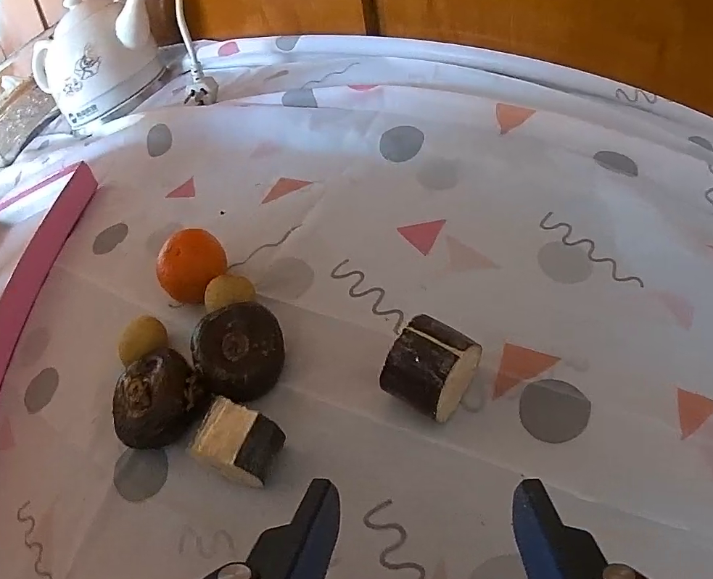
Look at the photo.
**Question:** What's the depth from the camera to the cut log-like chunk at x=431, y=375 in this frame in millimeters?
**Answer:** Approximately 154 mm.

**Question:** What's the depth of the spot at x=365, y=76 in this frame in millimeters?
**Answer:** Approximately 362 mm.

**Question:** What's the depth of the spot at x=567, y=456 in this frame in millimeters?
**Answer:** Approximately 152 mm.

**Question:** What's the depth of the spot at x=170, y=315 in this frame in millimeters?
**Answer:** Approximately 233 mm.

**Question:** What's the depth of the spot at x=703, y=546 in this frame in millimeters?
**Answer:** Approximately 112 mm.

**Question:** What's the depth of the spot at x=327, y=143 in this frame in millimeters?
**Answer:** Approximately 310 mm.

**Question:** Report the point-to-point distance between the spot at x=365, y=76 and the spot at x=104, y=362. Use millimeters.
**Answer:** Approximately 300 mm.

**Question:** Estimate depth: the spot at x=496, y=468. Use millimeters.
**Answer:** Approximately 155 mm.

